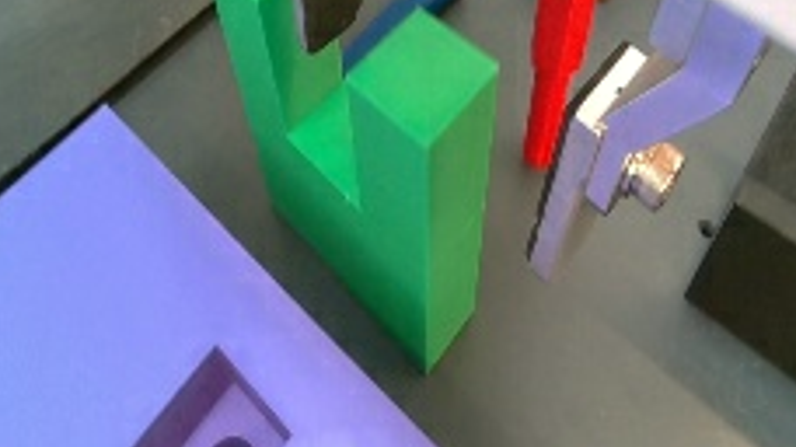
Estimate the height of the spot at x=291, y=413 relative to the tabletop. 0.053 metres
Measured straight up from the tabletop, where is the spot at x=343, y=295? 0.000 metres
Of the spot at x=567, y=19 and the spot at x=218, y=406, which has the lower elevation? the spot at x=218, y=406
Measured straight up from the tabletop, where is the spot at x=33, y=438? 0.054 metres
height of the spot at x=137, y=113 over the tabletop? 0.000 metres
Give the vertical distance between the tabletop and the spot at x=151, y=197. 0.054 metres
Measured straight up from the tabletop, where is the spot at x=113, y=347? 0.054 metres
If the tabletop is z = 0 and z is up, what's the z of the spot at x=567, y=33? 0.064 metres
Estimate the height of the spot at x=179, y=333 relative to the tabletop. 0.054 metres
